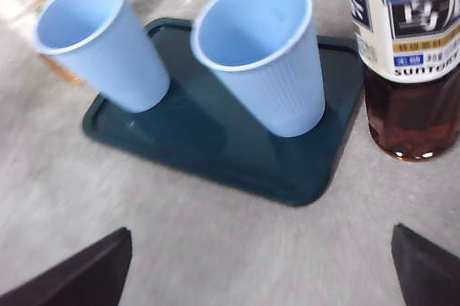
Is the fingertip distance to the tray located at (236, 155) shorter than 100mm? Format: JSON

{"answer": false}

